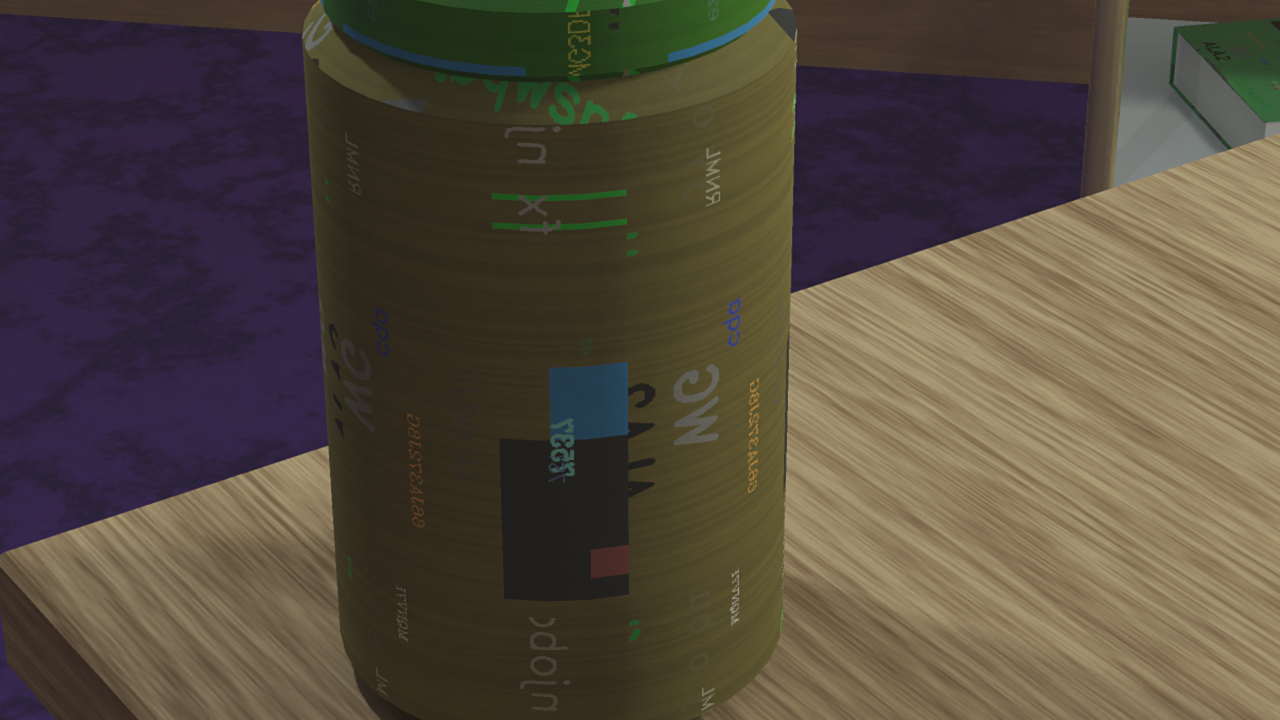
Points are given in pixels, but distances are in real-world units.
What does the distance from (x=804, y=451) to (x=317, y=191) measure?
0.163 meters

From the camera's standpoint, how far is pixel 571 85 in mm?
471

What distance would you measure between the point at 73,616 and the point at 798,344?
0.611ft

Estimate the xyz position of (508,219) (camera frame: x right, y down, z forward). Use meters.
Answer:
(-0.022, -0.023, 0.478)

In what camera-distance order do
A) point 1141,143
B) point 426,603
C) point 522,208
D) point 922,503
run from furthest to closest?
1. point 1141,143
2. point 922,503
3. point 426,603
4. point 522,208

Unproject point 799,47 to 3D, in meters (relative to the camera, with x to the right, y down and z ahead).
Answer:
(0.169, -0.331, 3.086)

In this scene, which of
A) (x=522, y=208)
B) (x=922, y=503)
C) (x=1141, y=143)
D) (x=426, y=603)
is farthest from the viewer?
(x=1141, y=143)

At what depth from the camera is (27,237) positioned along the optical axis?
2742mm

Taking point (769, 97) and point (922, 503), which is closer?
point (769, 97)

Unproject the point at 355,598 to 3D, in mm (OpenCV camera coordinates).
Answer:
(-53, 44, 539)

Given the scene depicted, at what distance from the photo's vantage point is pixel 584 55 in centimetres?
46.8

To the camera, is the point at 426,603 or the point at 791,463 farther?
the point at 791,463

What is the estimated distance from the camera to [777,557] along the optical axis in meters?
0.546

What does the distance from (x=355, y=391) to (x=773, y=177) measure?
83 millimetres

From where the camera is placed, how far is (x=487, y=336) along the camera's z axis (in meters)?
0.489

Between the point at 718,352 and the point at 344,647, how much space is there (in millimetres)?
104

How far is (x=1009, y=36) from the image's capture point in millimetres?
3039

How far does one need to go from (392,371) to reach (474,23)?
0.069m

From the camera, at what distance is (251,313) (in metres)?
2.606

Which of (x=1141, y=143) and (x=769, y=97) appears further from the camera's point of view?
(x=1141, y=143)

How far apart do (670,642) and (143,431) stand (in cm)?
194.5

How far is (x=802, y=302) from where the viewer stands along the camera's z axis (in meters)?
0.692

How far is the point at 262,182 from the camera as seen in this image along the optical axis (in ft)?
9.336
